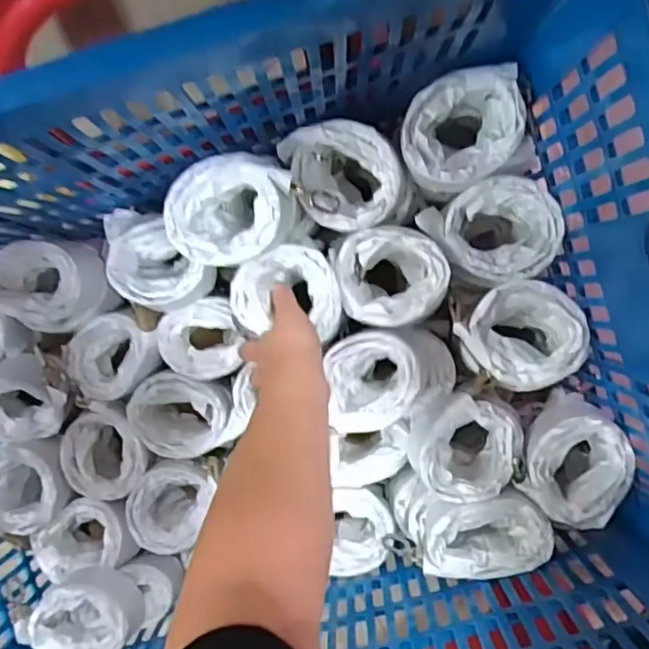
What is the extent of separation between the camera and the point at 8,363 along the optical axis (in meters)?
0.673

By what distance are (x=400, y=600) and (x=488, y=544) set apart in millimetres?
99

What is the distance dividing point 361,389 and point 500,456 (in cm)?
14.5

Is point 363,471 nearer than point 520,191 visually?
No

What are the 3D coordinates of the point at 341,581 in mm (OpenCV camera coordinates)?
(18, 270, 651)

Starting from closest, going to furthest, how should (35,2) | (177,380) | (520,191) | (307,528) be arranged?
(307,528) → (35,2) → (520,191) → (177,380)

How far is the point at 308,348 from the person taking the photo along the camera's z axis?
502 millimetres

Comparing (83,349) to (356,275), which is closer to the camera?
(356,275)

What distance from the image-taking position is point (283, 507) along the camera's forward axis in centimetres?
36.2

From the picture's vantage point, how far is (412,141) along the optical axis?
0.507 meters

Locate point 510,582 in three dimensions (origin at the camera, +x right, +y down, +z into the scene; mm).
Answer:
(167, 232, 557)

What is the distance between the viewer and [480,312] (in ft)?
1.797

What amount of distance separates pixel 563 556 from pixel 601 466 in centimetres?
9.2

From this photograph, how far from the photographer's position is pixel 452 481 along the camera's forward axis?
1.844 feet

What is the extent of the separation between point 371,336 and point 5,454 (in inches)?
16.88

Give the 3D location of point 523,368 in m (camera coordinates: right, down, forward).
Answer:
(0.175, 0.039, 0.544)

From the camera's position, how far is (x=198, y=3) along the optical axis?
74.1cm

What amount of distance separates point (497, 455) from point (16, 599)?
1.757 ft

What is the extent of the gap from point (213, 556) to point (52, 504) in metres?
0.420

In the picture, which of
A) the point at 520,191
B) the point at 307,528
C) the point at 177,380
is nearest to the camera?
the point at 307,528

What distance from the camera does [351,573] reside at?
658 millimetres

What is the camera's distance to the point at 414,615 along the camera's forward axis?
551mm

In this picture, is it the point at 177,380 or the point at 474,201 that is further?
the point at 177,380
